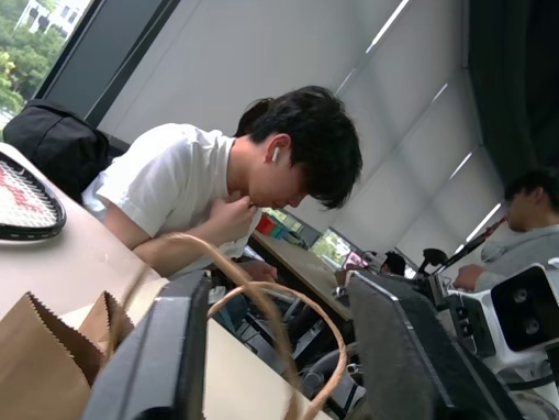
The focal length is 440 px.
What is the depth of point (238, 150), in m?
0.928
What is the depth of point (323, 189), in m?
0.881
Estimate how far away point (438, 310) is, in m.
0.283
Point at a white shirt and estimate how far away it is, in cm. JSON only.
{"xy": [165, 183], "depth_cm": 88.6}
